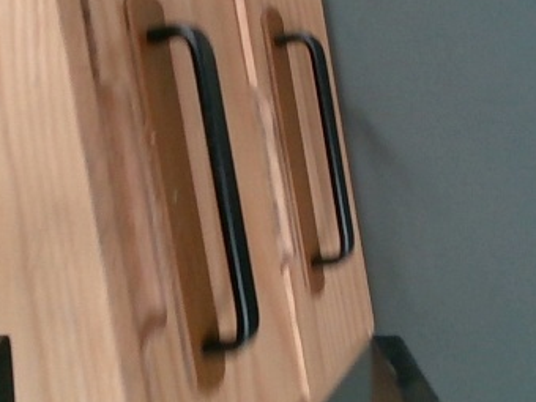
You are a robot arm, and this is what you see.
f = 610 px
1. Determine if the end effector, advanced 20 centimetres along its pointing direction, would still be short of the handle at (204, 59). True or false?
false
